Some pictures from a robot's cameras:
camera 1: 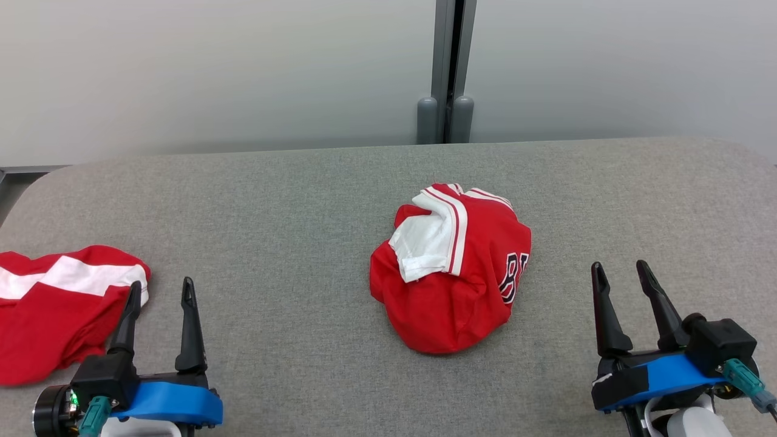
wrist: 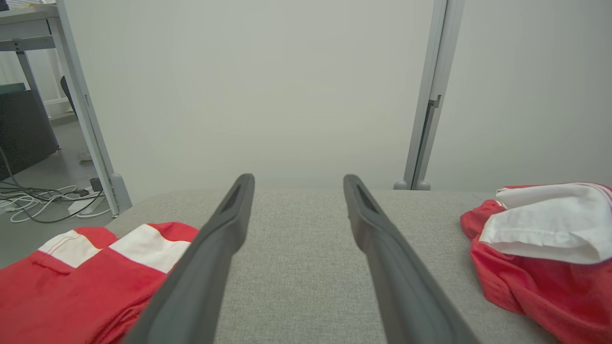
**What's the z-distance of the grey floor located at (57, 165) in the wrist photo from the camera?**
1463 millimeters

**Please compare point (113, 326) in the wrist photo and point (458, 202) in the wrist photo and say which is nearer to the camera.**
point (113, 326) in the wrist photo

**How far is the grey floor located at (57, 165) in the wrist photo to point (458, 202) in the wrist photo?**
2175 millimeters

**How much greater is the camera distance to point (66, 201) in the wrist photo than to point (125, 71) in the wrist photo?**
403 millimeters

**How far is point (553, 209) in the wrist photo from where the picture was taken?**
210 millimeters

